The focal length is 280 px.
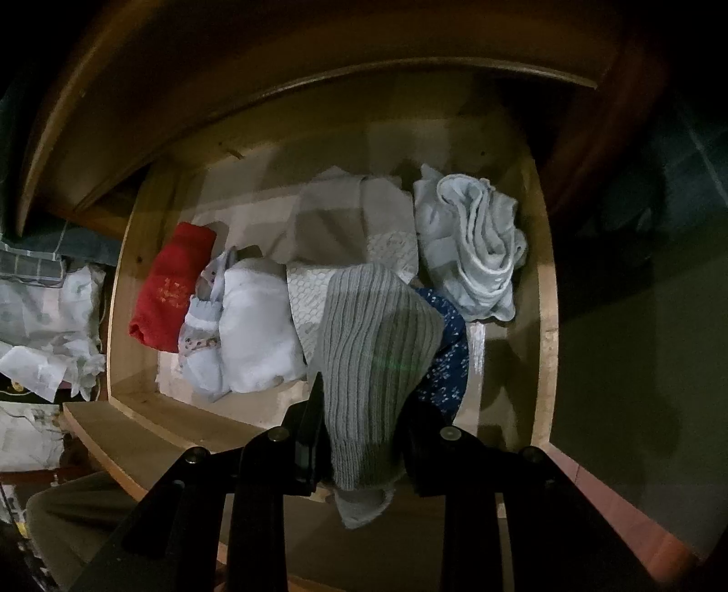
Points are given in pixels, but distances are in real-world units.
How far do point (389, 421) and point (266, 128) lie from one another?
0.270 metres

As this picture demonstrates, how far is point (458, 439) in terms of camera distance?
2.98 inches

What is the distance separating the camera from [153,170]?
0.748 feet

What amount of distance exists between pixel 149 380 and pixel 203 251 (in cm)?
16.1

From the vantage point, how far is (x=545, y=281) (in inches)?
4.41

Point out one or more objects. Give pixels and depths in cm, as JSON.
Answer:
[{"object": "wooden drawer", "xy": [544, 319], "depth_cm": 11.0}, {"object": "red roll", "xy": [171, 287], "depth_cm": 21.6}, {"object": "grey ribbed knit garment", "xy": [373, 346], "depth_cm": 9.5}]

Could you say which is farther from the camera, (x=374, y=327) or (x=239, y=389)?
(x=239, y=389)

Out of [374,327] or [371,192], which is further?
[371,192]

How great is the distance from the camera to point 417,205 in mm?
160

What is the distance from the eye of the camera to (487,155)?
0.628 feet

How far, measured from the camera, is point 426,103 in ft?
0.610

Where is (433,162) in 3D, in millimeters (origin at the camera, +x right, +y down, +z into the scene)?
(59, -121, 205)

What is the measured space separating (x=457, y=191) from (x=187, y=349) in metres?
0.229

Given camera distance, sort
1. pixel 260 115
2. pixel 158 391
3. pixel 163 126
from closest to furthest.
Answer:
pixel 163 126 < pixel 260 115 < pixel 158 391

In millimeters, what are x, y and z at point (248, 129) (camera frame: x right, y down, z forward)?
(-112, -176, 217)

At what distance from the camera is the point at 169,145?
0.345ft

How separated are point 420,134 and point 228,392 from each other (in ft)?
0.911

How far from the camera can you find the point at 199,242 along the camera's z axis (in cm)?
23.3
